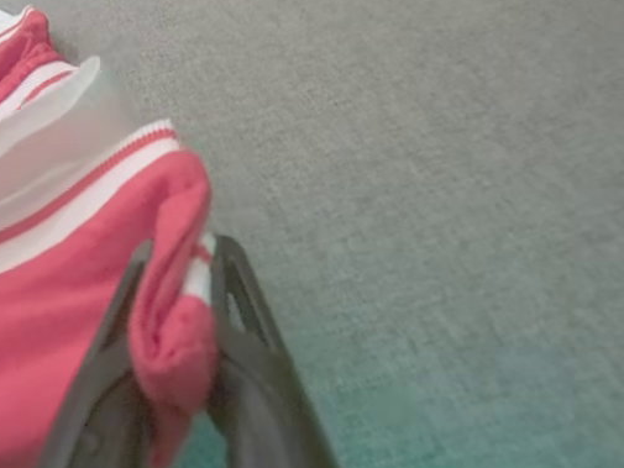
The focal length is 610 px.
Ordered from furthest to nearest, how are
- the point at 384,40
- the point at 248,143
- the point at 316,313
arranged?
1. the point at 384,40
2. the point at 248,143
3. the point at 316,313

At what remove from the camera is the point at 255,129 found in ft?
0.612

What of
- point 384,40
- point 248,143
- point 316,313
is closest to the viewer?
point 316,313

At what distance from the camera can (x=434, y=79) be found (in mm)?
201

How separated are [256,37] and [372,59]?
0.149ft

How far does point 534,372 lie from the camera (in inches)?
5.33

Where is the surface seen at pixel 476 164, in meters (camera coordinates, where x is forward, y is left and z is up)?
(0.174, -0.042, 0.019)

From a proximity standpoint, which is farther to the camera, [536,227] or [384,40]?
[384,40]

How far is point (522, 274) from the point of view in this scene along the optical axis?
0.493 feet

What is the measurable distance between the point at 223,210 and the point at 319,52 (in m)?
0.081

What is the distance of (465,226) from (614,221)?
33 millimetres

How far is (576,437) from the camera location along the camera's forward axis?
0.127 m

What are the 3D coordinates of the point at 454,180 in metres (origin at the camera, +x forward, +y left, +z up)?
(0.170, -0.036, 0.014)

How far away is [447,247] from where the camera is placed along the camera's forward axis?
156mm

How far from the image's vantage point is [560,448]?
12.6 cm

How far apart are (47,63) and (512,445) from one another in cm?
17.8

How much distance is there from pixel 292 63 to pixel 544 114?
0.258 feet

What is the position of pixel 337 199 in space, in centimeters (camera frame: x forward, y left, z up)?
(16.6, -0.6, 0.9)

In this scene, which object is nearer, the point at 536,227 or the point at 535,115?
the point at 536,227

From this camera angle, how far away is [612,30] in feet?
0.708

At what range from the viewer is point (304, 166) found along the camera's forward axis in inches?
6.90

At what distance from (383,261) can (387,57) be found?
0.087 meters
